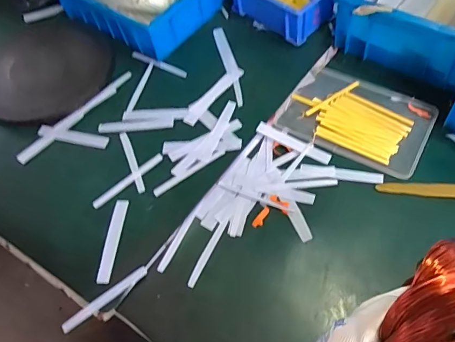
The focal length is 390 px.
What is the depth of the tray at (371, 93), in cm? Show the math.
Opposite edges: (296, 92), (425, 145)
Actual size ≈ 17.8 cm
Apparent size = √((425 − 296)² + (145 − 92)²) = 139 px
Depth = focal length × actual size ÷ apparent size = 390 × 17.8 ÷ 139 = 49.9 cm
